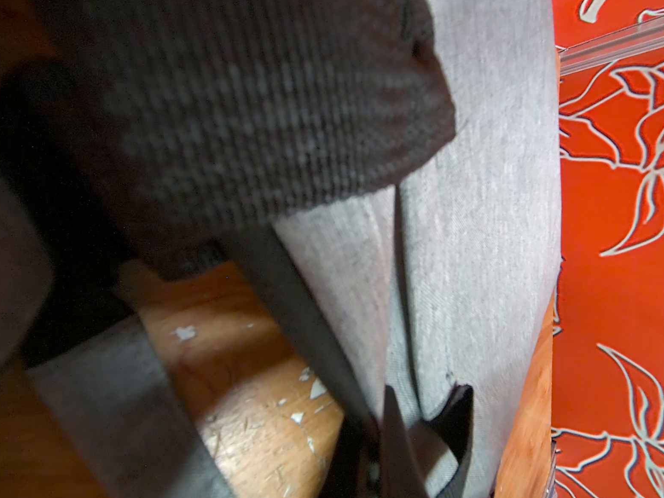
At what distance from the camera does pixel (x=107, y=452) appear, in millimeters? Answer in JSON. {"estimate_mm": 77}
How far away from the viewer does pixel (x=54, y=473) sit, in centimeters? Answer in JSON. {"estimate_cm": 7.2}
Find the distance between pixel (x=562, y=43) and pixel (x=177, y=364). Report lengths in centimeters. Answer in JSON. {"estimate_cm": 72.4}
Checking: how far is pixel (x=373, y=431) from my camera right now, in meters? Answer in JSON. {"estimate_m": 0.074}
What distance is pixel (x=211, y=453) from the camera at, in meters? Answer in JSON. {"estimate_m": 0.094}
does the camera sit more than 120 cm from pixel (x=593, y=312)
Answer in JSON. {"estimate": false}
